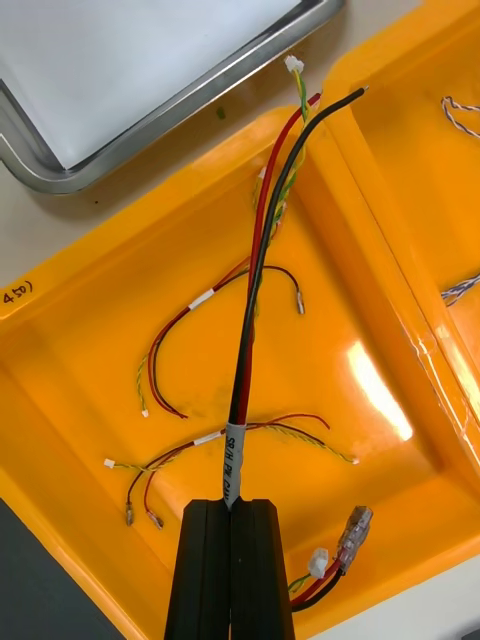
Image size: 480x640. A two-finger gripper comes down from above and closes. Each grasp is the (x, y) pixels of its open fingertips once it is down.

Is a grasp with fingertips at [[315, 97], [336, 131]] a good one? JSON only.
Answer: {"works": true}

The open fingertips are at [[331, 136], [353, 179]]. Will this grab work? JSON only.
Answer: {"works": false, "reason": "misses"}

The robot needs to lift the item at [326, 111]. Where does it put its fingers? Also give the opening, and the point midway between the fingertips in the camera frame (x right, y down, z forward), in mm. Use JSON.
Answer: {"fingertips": [[313, 92], [340, 134]], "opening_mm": 26, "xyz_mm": [51, -110, 209]}

